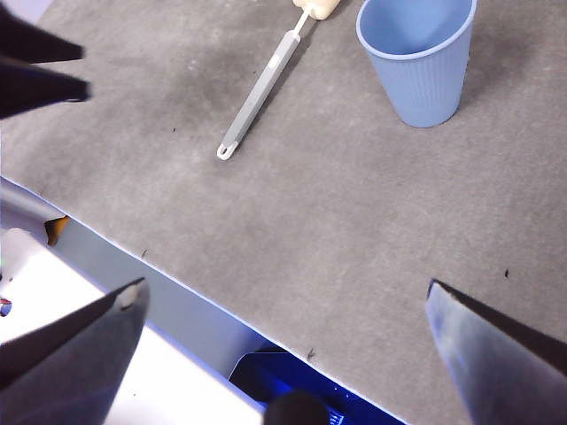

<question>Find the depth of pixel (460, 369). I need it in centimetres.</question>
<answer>Close to 11.3 cm.</answer>
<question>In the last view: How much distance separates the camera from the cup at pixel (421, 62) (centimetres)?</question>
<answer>Close to 27.3 cm.</answer>
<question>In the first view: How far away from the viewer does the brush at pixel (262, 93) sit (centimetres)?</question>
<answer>44.7 cm from the camera.</answer>
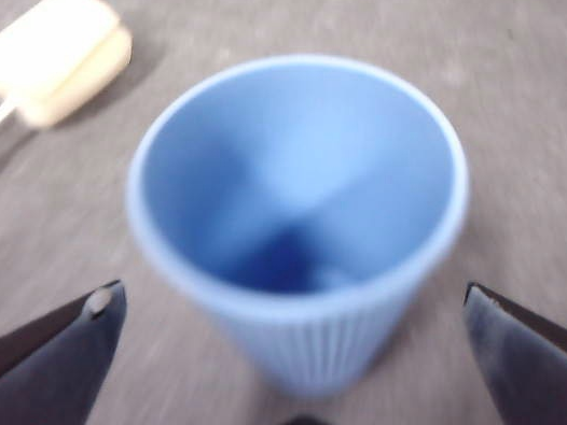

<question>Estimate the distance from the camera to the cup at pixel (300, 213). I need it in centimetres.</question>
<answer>18.1 cm from the camera.</answer>
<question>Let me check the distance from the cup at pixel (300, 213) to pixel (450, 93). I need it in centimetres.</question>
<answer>Around 15.2 cm, point to point.</answer>
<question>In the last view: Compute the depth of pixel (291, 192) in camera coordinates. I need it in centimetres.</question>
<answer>I'd say 17.2 cm.</answer>
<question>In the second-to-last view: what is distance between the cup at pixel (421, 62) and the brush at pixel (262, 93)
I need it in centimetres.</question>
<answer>Around 21.5 cm, point to point.</answer>
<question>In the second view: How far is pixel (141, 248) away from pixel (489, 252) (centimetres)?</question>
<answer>Around 16.2 cm, point to point.</answer>
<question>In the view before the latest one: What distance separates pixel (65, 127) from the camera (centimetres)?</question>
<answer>Approximately 58.4 cm.</answer>
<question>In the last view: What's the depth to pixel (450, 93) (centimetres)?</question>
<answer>It's roughly 28.0 cm from the lens.</answer>
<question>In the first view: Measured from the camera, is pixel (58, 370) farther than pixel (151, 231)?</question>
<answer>No.</answer>
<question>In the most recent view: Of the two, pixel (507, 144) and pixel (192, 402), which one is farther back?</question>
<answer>Pixel (507, 144) is farther.</answer>
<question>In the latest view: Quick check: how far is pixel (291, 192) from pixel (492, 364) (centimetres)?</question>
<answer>About 8.5 cm apart.</answer>
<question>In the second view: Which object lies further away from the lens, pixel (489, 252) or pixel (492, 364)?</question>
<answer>My answer is pixel (489, 252).</answer>
